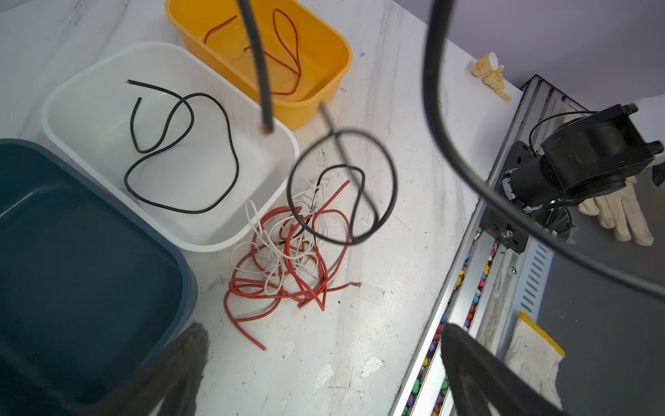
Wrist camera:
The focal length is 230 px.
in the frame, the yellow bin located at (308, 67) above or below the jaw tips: above
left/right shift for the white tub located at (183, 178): 176 millimeters to the left
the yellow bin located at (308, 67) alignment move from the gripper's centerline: 25 millimeters to the left, 105 millimeters up
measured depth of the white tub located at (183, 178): 294 millimeters
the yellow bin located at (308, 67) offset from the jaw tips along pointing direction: 393 millimeters
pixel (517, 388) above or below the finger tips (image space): below
